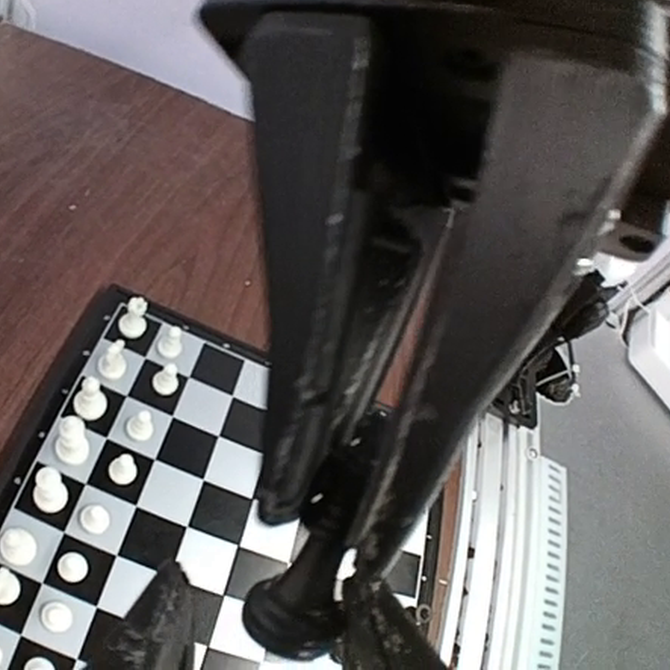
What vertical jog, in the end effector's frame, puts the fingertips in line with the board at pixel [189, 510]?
Move the gripper 12.9 cm down.
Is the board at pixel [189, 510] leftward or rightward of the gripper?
Going by the photo, left.
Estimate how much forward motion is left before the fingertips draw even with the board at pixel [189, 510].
About 14.8 cm, forward only.
